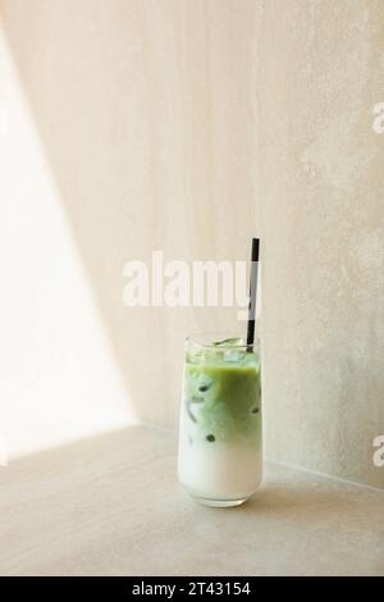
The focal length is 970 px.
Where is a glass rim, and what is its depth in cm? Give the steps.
Location: (218, 338)
Edge pixels: (186, 338), (259, 341)
Size in the image = √((259 − 186)² + (341 − 338)²) = 73 px
Real size ≈ 6.6 cm
Depth = focal length × real size / size in the image = 970 × 6.6 / 73 = 87.7 cm
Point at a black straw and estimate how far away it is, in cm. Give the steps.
Location: (252, 293)
Edge pixels: (250, 351), (256, 238)
Size in the image = √((256 − 250)² + (351 − 238)²) = 113 px
Real size ≈ 9.5 cm
Depth = focal length × real size / size in the image = 970 × 9.5 / 113 = 81.5 cm
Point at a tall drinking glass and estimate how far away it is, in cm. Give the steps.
Location: (220, 420)
Edge pixels: (220, 506), (222, 337)
Size in the image = √((222 − 220)² + (506 − 337)²) = 169 px
Real size ≈ 13.8 cm
Depth = focal length × real size / size in the image = 970 × 13.8 / 169 = 79.2 cm
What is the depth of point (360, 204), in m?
0.821
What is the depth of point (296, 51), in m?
0.854
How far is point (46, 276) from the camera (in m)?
1.125
